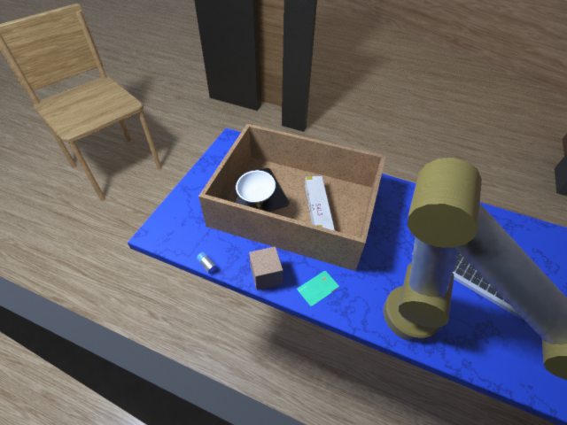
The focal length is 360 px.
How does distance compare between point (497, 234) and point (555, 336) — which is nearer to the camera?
point (497, 234)

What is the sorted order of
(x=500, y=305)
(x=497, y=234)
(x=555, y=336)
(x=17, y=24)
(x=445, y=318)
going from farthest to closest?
(x=17, y=24)
(x=500, y=305)
(x=445, y=318)
(x=555, y=336)
(x=497, y=234)

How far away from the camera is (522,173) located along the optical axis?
2301mm

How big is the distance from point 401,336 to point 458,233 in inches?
13.59

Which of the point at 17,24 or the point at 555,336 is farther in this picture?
the point at 17,24

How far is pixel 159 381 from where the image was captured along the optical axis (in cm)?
26.6

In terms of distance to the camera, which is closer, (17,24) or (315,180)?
(315,180)

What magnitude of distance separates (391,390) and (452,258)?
1118 mm

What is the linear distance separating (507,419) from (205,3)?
2642 mm

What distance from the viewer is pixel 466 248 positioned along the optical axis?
1.712 feet

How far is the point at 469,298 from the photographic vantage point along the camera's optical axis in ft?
2.704

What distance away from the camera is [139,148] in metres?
2.382

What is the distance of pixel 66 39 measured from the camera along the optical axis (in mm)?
1834

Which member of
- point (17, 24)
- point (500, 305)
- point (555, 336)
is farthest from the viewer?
point (17, 24)

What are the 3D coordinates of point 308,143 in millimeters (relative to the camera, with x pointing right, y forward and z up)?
(70, 996, 191)

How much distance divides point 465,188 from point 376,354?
1263 mm

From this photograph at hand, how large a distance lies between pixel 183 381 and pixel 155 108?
2716mm

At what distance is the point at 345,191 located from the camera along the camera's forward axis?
1027mm

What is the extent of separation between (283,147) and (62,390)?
1335 mm

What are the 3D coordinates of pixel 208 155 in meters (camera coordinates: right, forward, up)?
(-0.234, 1.117, 0.179)

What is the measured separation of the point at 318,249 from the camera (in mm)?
846

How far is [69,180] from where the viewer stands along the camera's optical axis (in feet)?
7.163

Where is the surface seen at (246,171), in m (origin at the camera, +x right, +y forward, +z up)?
(-0.110, 1.071, 0.124)
